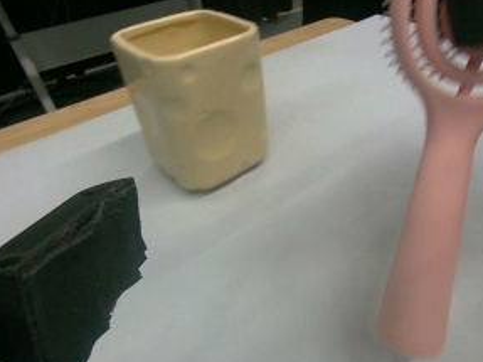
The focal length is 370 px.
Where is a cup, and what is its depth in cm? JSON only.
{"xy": [187, 54], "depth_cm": 22.0}
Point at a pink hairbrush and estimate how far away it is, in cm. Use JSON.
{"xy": [473, 79], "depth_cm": 13.1}
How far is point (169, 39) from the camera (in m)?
0.282
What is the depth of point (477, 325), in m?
0.198
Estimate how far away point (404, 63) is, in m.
0.132
